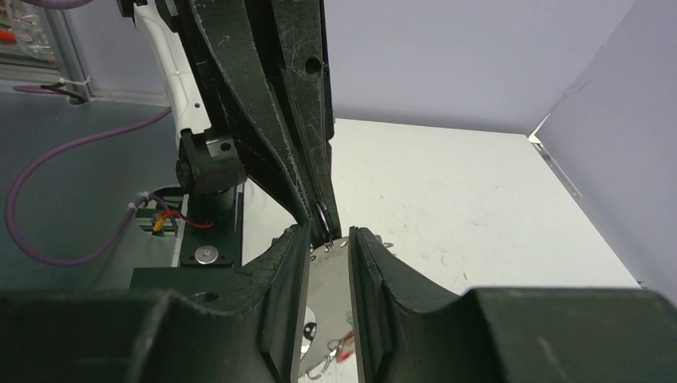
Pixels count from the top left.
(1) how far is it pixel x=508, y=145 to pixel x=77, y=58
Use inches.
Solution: 36.0
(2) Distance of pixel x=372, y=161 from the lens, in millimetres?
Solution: 690
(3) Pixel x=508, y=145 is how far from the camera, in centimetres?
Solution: 84.6
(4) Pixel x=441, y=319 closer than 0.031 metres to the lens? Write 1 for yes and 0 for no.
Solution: 0
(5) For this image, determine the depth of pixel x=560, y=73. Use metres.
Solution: 0.775
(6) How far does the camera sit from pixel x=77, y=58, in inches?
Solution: 23.3
